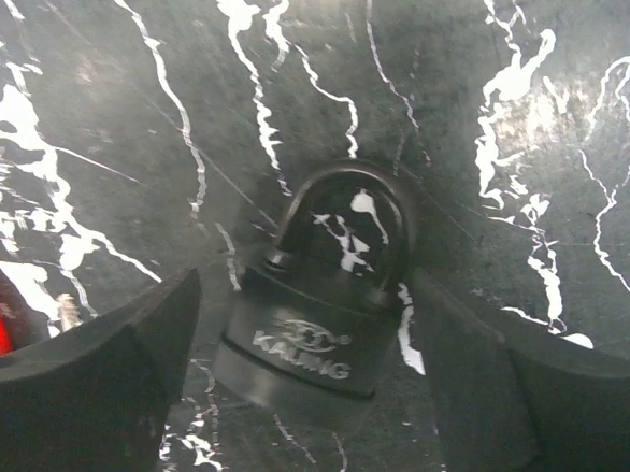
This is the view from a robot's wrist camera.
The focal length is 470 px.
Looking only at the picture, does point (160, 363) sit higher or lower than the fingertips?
lower
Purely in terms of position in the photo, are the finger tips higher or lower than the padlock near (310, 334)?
higher
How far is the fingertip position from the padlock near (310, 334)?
18 millimetres
